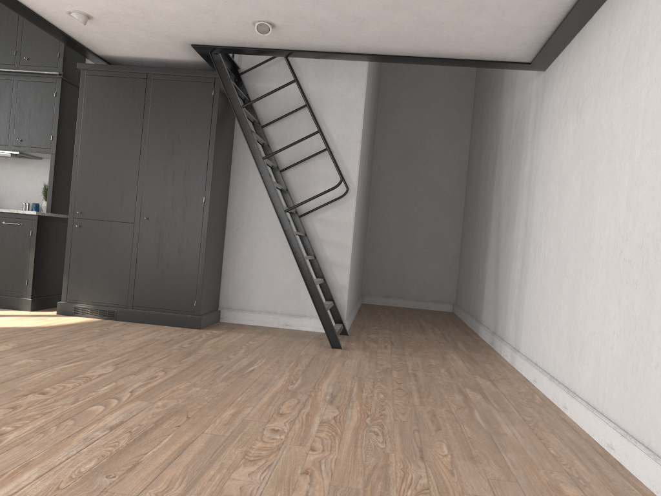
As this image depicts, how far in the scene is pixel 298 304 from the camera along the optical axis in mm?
5796

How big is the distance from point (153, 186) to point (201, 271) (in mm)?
911

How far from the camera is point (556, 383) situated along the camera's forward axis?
360 cm

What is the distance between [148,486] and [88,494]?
7.3 inches

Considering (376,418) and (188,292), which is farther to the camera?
(188,292)

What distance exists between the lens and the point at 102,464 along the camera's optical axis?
2070 millimetres

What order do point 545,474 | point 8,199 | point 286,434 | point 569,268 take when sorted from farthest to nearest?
point 8,199 → point 569,268 → point 286,434 → point 545,474

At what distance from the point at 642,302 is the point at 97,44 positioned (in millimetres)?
4752

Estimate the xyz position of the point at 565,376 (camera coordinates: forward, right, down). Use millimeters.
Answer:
(3524, 1444, 758)

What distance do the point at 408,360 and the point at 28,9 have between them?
13.1ft

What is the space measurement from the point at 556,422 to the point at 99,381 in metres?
2.55

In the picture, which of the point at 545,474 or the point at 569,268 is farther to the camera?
the point at 569,268

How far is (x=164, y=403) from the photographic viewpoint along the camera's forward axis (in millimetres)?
2882

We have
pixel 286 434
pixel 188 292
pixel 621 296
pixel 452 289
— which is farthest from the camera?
pixel 452 289

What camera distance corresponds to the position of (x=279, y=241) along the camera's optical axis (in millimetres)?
5812

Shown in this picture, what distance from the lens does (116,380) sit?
10.6 feet

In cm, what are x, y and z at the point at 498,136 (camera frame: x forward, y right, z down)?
(662, 194, -134)

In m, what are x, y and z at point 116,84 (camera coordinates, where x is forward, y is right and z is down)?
(5.35, -2.00, -1.57)

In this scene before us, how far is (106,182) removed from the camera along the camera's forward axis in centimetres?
536

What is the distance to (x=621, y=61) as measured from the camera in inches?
121

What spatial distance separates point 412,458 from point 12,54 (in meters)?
5.55

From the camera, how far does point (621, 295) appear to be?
279 centimetres

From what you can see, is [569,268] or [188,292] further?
[188,292]
